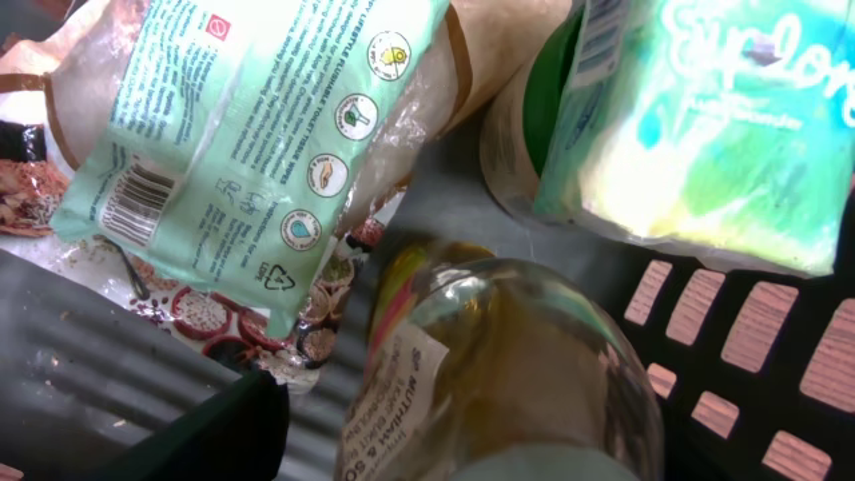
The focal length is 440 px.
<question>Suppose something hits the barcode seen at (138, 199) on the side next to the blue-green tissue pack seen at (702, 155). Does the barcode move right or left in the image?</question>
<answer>Left.</answer>
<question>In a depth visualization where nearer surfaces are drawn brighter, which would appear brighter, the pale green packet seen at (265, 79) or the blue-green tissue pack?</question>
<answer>The blue-green tissue pack.</answer>
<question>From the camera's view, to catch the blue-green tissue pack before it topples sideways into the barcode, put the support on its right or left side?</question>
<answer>Left.</answer>
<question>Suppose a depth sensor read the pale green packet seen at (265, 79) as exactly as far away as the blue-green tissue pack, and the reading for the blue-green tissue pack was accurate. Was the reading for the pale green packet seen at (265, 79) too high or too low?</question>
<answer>Too low.</answer>
